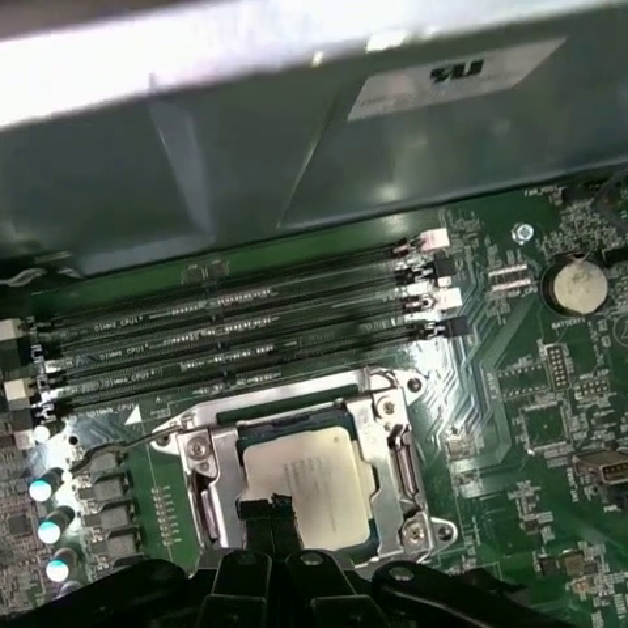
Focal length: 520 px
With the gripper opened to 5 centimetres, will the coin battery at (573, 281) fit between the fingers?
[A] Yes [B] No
A
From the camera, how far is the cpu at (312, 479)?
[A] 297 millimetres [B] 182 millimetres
B
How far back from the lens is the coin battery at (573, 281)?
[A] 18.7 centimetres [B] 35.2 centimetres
A
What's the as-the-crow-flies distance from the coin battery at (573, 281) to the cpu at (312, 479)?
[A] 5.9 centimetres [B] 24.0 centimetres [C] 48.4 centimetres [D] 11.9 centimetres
D
